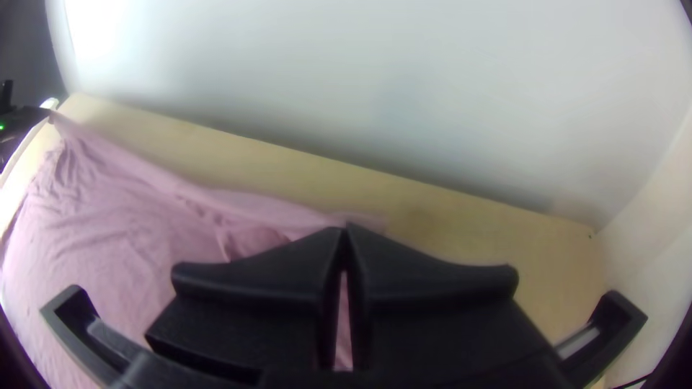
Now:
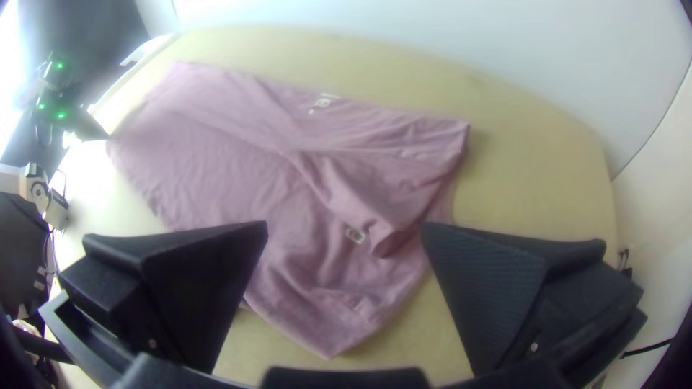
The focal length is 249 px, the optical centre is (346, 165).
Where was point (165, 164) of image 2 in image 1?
out of view
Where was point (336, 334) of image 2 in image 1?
out of view
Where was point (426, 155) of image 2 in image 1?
out of view
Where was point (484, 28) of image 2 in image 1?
[435, 94]
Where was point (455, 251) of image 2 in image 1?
on the gripper
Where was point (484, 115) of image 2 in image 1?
hidden
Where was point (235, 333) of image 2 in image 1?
out of view
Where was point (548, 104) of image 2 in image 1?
[534, 219]
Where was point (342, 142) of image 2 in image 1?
out of view
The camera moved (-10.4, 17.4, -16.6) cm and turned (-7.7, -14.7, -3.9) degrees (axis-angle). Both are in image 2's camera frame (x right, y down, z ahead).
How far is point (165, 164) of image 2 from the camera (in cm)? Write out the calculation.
In image 1: out of view, so can't triangulate
Depth ≈ 30.3 cm
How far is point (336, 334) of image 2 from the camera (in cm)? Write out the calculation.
In image 1: out of view, so can't triangulate
Depth ≈ 17.9 cm
